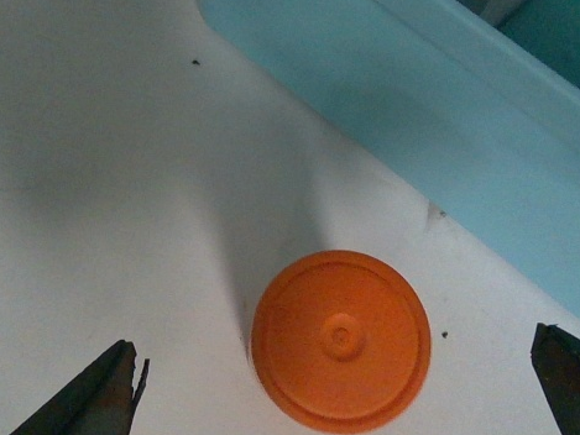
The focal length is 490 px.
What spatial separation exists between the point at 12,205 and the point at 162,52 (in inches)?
3.84

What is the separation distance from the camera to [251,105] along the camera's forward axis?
230 mm

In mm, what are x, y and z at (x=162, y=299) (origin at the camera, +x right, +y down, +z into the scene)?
(-52, 34, 199)

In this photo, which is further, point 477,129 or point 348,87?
point 348,87

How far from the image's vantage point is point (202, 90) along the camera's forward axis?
0.230 metres

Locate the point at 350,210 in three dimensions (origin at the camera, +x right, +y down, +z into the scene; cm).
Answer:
(2.7, -0.3, 22.0)

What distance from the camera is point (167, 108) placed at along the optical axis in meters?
0.225

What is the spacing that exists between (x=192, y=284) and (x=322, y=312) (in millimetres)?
93

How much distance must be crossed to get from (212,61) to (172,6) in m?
0.037

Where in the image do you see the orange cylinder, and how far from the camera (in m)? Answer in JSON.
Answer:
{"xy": [341, 339], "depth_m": 0.121}

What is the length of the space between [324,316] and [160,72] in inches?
6.24

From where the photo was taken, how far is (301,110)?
23.1cm

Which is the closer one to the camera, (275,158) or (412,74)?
(412,74)

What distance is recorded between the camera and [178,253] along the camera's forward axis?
0.672 ft

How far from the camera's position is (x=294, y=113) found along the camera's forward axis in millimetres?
230

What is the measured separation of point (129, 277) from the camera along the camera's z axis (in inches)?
7.85

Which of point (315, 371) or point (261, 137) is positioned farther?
point (261, 137)

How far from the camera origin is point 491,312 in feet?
0.703
